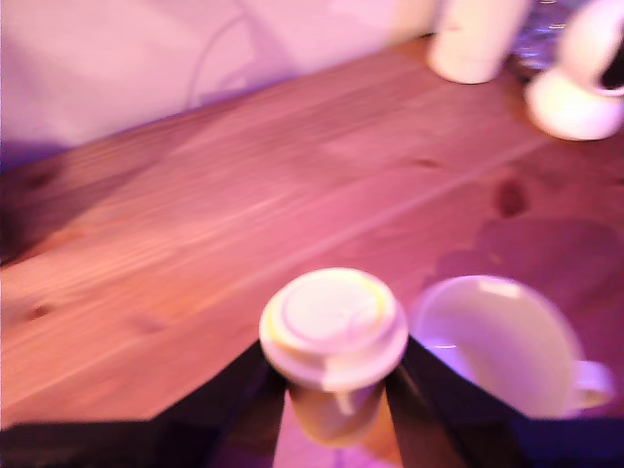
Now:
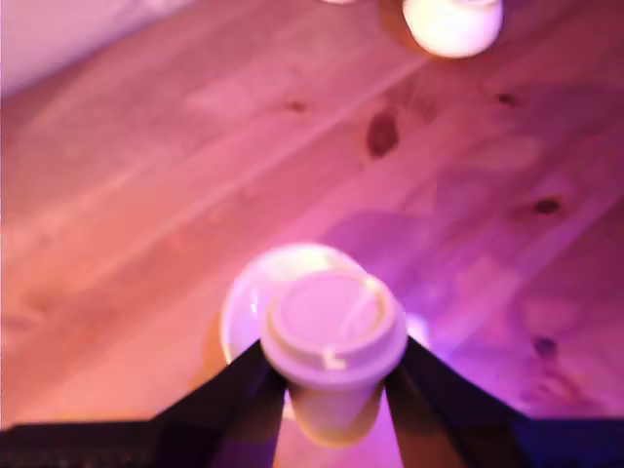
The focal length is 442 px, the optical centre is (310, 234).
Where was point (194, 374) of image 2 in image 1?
hidden
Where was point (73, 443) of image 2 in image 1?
on the gripper
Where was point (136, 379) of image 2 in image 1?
hidden
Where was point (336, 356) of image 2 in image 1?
moved
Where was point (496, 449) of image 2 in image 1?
on the gripper
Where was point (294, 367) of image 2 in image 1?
moved
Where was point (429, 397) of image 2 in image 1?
on the gripper
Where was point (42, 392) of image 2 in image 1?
hidden
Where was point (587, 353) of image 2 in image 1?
out of view
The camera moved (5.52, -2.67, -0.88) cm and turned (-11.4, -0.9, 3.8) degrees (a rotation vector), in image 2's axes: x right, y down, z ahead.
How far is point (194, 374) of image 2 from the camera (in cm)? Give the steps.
Same point in image 1: hidden, so can't triangulate
Depth by eye ≈ 28.3 cm
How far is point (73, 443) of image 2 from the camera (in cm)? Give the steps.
Same point in image 1: it moves with the camera, so can't triangulate
Depth by eye ≈ 5.6 cm
